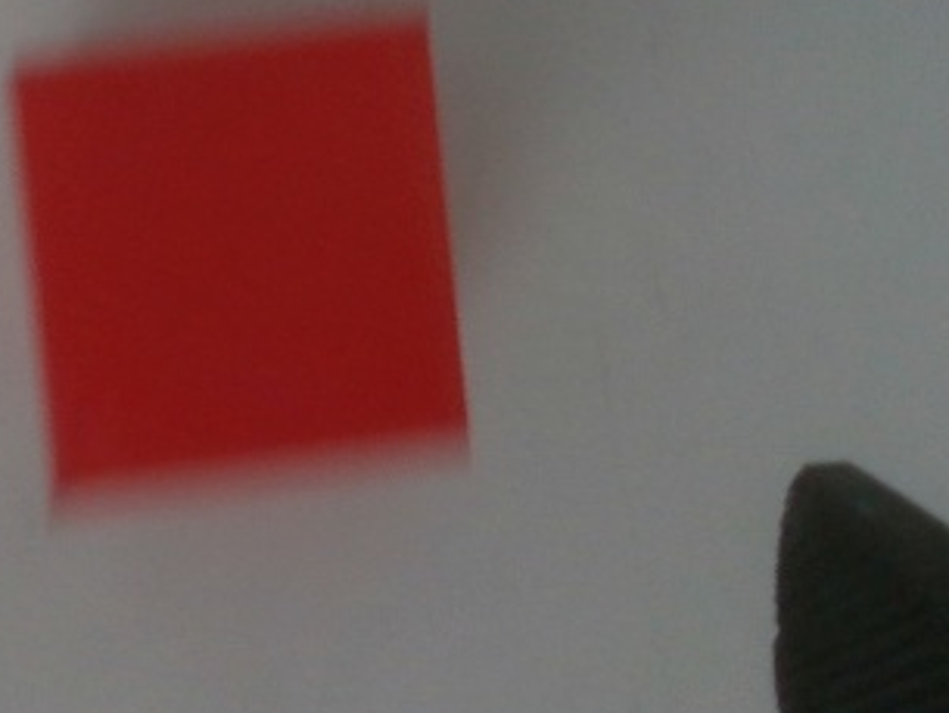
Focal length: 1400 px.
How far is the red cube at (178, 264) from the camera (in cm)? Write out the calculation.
Real span ≈ 4.8 cm
Edges: (31, 280), (449, 237)
Span in the image = √((449 - 31)² + (280 - 237)²) = 420 px
Depth = focal length · real span / span in the image = 1400 · 4.8 / 420 = 16.0 cm
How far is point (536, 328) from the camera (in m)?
0.21
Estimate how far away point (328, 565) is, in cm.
21.5
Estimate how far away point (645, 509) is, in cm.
21.6
